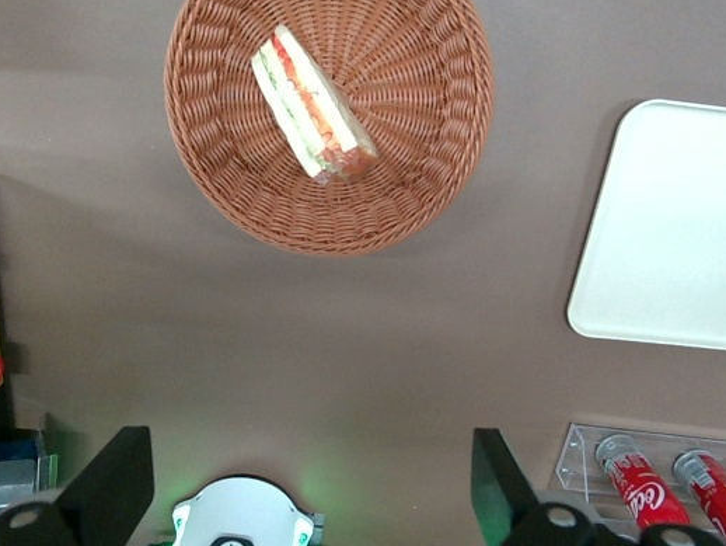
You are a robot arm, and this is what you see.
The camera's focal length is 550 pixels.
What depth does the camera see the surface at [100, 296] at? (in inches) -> roughly 24.2 inches
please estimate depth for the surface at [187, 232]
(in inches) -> roughly 23.1 inches
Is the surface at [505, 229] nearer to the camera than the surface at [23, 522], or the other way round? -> the surface at [23, 522]
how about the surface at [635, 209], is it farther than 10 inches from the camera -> yes
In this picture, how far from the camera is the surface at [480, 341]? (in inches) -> roughly 25.3 inches
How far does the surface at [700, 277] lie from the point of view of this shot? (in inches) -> roughly 23.9 inches
